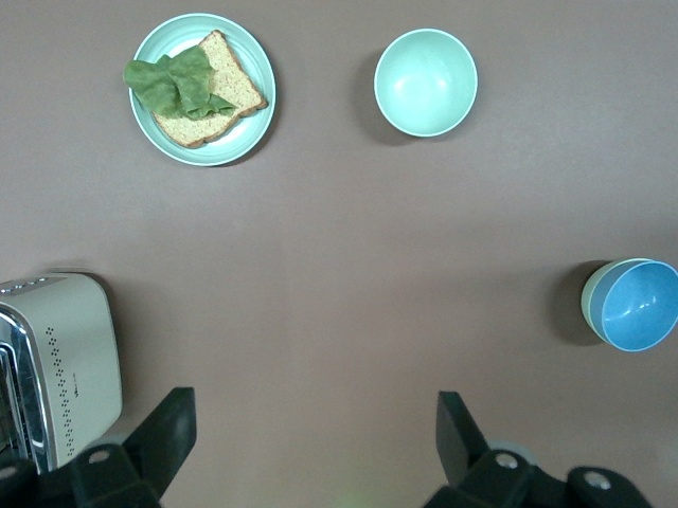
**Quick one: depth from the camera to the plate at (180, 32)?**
Depth: 55 cm.

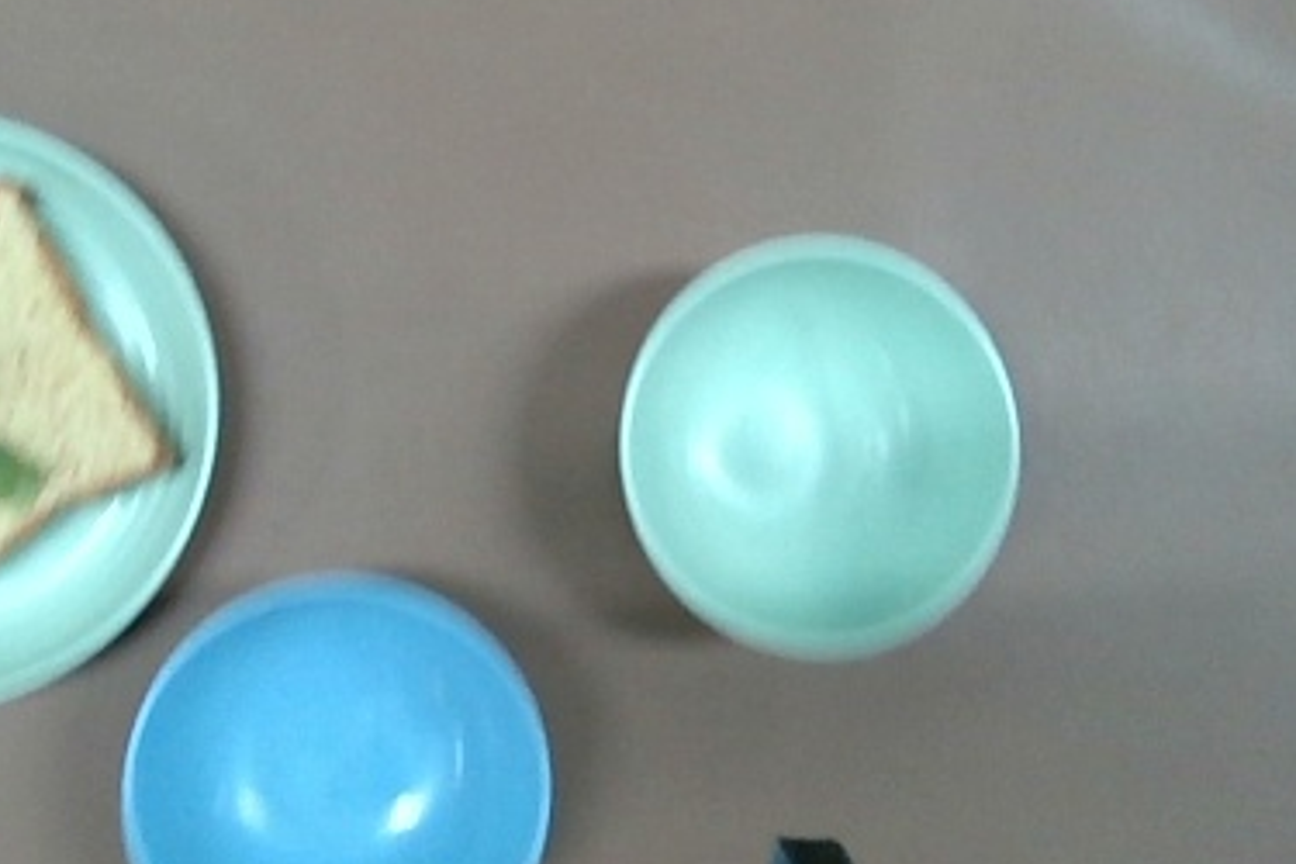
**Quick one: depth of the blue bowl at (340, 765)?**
Depth: 47 cm.

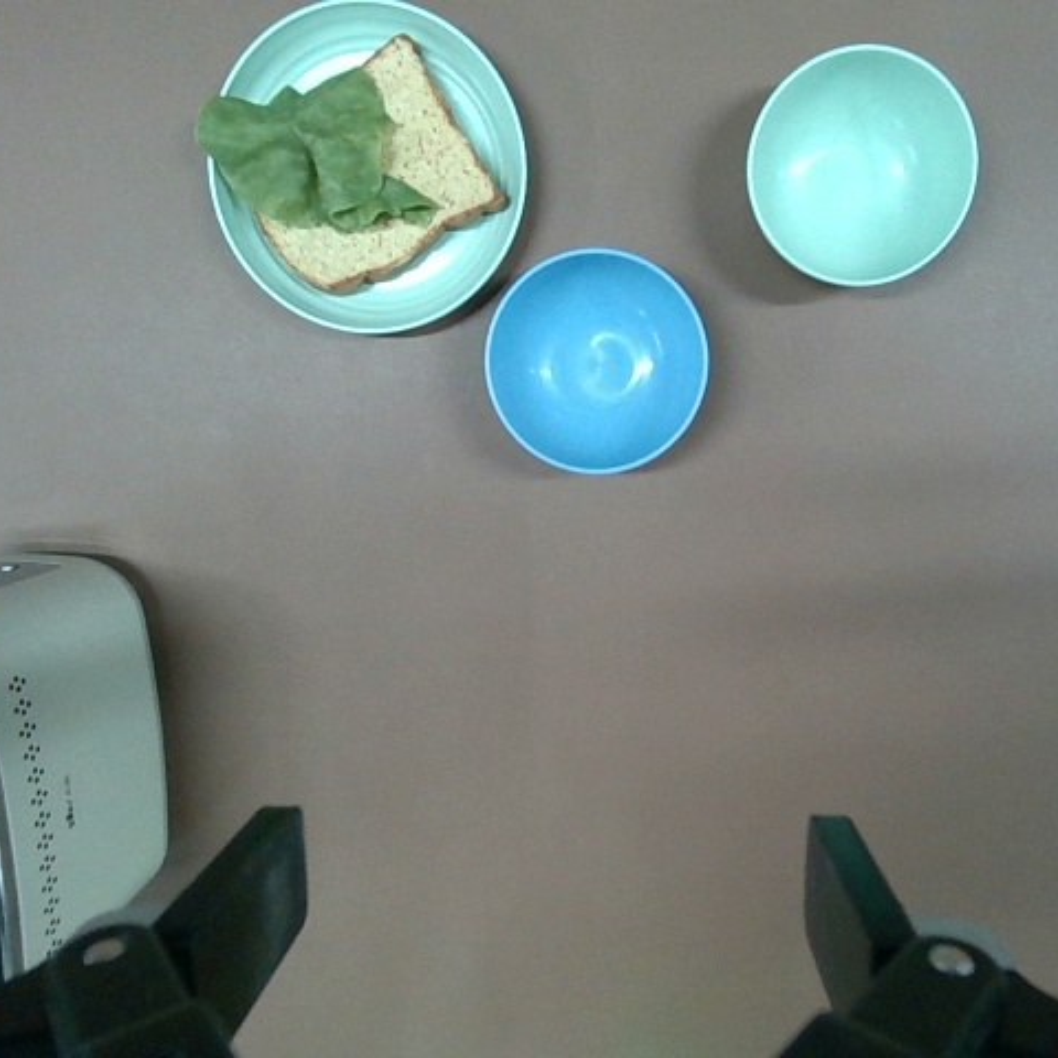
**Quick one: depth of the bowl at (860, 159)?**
Depth: 53 cm.

